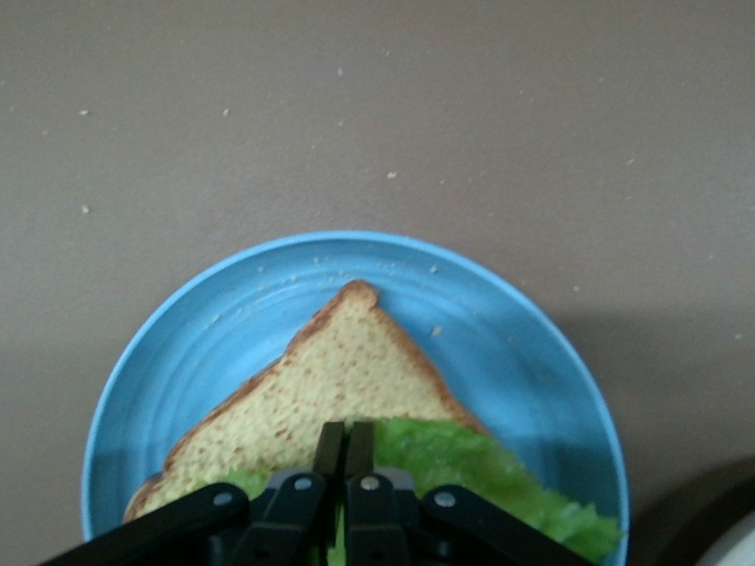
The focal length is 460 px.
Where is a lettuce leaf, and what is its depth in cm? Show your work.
Position in the image: (472, 466)
Edge pixels: (376, 437), (620, 529)
Size in pixels = sqrt((620 - 376)^2 + (529 - 437)^2) = 261 px
Real size: about 8.6 cm
Distance from the camera = focal length * real size / size in pixels = 460 * 8.6 / 261 = 15.2 cm
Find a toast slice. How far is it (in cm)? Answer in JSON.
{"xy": [320, 382], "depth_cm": 16.8}
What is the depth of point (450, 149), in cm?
18.9
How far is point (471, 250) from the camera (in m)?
0.188
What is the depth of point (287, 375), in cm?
16.9
